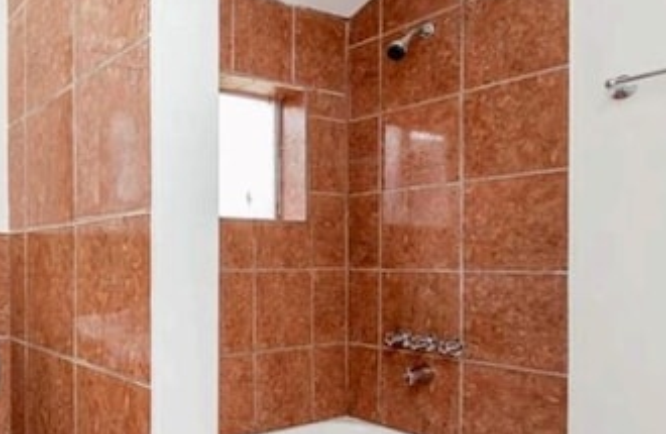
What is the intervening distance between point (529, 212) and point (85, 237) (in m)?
1.37

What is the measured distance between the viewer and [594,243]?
1932 mm

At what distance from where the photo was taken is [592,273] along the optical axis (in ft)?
6.35

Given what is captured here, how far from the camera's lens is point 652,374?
5.92ft

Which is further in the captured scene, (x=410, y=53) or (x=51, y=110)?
(x=410, y=53)

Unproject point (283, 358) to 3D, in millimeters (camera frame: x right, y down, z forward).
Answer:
(-199, 551, 2419)

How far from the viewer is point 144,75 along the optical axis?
115 cm

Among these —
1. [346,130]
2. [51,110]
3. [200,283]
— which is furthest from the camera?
[346,130]

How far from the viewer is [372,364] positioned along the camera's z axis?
2.55 metres

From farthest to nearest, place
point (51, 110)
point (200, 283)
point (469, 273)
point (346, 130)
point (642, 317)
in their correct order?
point (346, 130)
point (469, 273)
point (642, 317)
point (51, 110)
point (200, 283)

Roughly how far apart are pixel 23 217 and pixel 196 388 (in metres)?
0.92

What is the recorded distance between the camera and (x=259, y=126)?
2566 mm

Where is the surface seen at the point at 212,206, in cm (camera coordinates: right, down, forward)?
(-23, -2, 119)

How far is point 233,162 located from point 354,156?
518 mm

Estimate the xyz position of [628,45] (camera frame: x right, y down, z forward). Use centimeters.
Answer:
(81, -47, 190)

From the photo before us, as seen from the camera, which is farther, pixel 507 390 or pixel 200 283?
pixel 507 390

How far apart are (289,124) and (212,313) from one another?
4.99 ft

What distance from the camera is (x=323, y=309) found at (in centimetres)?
257

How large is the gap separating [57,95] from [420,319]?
147 centimetres

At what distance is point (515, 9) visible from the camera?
2.14m

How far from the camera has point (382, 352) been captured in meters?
2.50

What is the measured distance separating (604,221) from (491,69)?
0.62 m

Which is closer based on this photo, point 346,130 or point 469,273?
point 469,273
